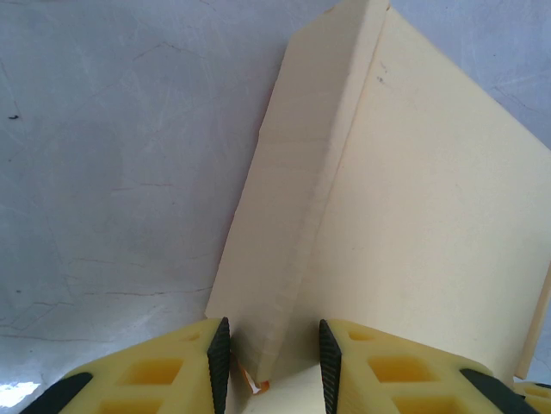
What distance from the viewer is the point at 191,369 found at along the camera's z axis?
6.3 centimetres

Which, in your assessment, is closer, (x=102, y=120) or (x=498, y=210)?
(x=102, y=120)

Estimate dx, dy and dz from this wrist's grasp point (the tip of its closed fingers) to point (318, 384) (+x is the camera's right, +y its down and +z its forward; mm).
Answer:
(13, 14, 2)

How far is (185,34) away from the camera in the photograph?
0.102 m

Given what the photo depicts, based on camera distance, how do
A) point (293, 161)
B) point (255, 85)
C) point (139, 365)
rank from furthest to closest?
1. point (255, 85)
2. point (293, 161)
3. point (139, 365)

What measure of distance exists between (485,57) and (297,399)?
19.3 cm

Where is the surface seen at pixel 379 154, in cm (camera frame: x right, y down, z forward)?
(2.9, -1.4, 9.1)

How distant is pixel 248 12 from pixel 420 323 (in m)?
0.119

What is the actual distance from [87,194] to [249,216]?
46mm

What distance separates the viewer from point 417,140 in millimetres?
98

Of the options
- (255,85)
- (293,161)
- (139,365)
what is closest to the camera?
(139,365)

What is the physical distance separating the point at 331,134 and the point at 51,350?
0.097 metres

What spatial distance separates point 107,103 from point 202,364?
0.241 ft

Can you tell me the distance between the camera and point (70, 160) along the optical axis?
91 mm

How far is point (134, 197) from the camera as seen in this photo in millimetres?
100

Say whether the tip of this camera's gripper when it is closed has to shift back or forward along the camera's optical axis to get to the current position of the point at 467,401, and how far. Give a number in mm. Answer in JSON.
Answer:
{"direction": "back", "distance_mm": 40}

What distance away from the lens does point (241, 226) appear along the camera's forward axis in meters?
0.108

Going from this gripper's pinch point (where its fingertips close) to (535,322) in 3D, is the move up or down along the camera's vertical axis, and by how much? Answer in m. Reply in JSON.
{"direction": "down", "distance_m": 0.020}

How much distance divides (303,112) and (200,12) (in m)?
0.046

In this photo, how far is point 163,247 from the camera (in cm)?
10.7

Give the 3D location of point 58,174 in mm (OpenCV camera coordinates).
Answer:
(-57, -9, 90)

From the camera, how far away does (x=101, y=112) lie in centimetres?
9.3

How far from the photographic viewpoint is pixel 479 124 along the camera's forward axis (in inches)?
4.42

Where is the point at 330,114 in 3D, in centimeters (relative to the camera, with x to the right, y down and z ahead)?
(1.5, -2.3, 8.4)

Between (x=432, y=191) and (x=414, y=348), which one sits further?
(x=432, y=191)

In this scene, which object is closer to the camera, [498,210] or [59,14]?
[59,14]

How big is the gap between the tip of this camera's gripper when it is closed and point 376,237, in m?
0.040
